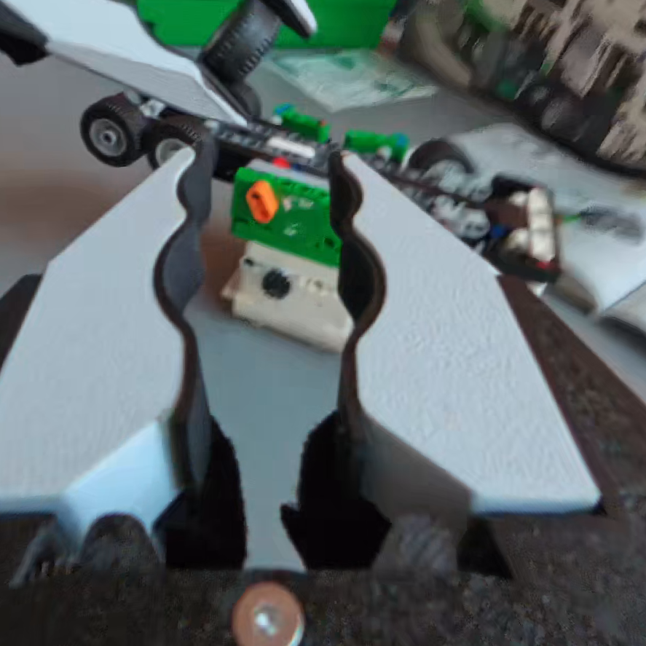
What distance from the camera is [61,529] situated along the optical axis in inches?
2.60

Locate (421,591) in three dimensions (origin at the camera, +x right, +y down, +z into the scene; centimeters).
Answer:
(0.8, 2.2, 5.8)

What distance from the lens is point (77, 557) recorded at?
70 millimetres

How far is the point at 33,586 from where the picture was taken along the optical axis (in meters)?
0.055

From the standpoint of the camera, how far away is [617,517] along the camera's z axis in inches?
2.70

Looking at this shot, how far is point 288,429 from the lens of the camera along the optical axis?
260 mm

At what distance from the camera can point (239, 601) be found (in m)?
0.056

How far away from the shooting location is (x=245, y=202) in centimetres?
23.9

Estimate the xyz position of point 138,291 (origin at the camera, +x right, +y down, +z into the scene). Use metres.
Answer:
(-0.029, -0.006, 0.089)

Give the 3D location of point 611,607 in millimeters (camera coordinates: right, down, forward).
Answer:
(26, 24, 62)

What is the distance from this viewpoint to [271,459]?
0.816 feet

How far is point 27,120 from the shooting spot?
37.7 cm
